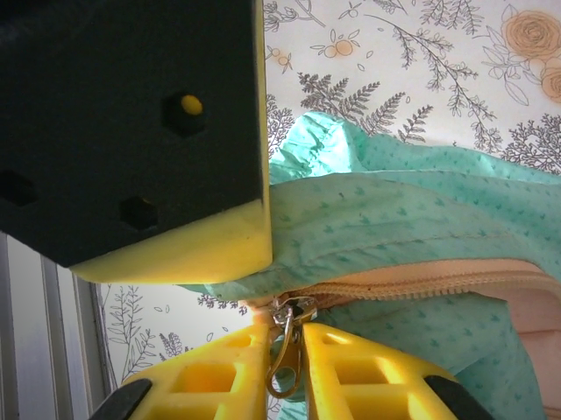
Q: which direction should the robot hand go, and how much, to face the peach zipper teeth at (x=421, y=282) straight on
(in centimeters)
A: right: 3.8 cm / up: 1.2 cm
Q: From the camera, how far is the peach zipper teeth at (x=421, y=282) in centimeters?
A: 9.6 cm
